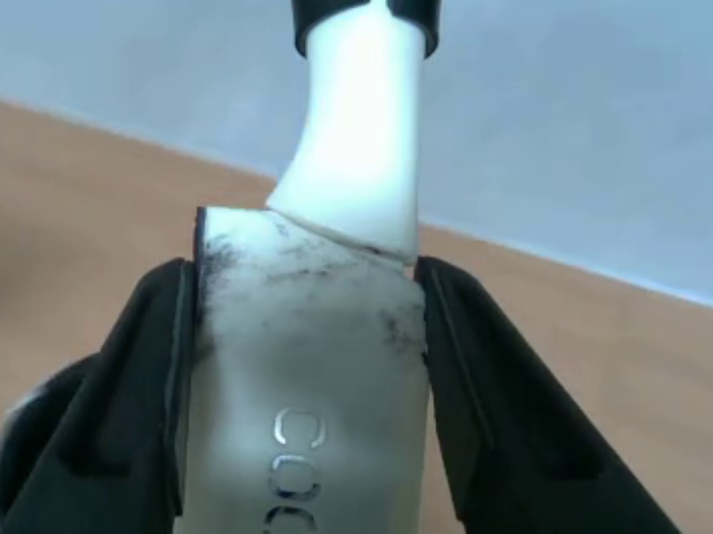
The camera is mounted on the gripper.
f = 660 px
Operator: what is distance of point (x=555, y=330) to the camera
A) 134.5 cm
B) 93.3 cm
C) 64.7 cm
Robot: C
Operator: what is distance of point (x=619, y=249) to the camera
A) 42.2 cm
B) 68.8 cm
Robot: B
Operator: what is distance of point (x=252, y=177) to the camera
A) 50.8 cm
B) 81.3 cm
Robot: B
Operator: what is distance of point (x=474, y=195) to the camera
A) 137.2 cm
B) 264.0 cm
C) 71.3 cm
D) 507.9 cm
Robot: C
